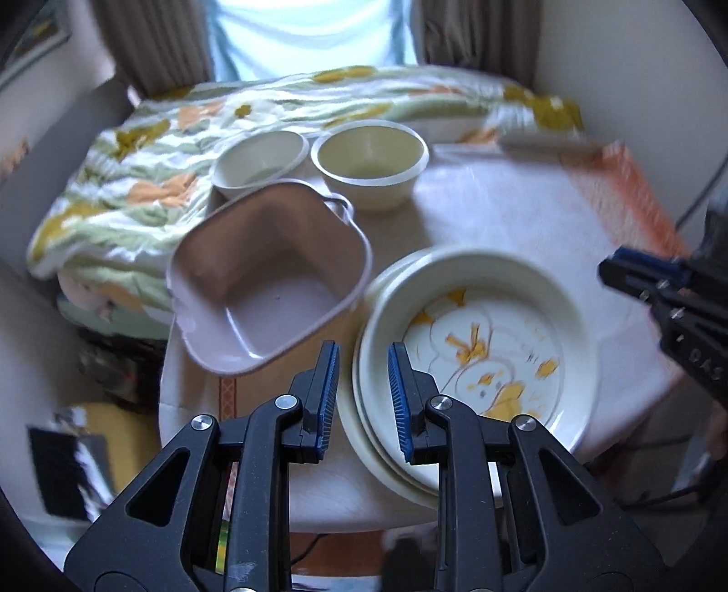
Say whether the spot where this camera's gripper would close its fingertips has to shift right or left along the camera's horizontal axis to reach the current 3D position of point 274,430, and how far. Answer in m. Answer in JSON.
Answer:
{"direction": "left", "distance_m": 0.024}

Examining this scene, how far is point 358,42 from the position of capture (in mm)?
1027

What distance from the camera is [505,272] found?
0.638 ft

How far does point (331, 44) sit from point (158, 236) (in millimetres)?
1227

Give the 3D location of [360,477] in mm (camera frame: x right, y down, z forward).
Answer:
(-2, 136, 157)

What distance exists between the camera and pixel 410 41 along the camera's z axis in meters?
1.036

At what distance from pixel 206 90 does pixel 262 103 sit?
513 millimetres

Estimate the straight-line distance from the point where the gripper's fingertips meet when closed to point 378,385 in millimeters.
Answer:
43

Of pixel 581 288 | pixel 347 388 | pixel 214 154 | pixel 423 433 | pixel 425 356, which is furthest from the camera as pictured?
pixel 214 154

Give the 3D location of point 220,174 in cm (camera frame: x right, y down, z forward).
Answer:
(-16.1, -11.8, 27.1)

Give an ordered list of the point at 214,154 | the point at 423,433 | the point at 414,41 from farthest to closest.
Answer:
the point at 414,41 → the point at 214,154 → the point at 423,433

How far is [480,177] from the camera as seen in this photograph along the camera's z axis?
30.6 cm

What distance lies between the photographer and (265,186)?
0.226 meters

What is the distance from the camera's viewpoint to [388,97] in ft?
2.578

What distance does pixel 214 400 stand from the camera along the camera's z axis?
0.193 m

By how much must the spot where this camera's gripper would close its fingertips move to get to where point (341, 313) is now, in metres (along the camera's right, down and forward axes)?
(-0.013, -0.015, 0.033)

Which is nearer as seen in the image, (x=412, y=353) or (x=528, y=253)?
(x=412, y=353)

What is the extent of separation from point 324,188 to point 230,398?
0.237 metres

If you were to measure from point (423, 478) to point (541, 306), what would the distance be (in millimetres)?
147

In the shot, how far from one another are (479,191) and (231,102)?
97.7 cm

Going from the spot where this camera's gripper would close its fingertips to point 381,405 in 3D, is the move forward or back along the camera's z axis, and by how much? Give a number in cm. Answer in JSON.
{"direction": "forward", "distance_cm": 2.2}

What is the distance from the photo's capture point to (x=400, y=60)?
114.4 centimetres

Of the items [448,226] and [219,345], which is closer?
[219,345]

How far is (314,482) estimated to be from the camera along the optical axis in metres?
0.156

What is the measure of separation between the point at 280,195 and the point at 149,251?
0.416 metres

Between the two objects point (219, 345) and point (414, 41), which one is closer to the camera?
point (219, 345)

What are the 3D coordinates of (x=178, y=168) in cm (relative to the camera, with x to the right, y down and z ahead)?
(-56.7, -33.8, 67.4)
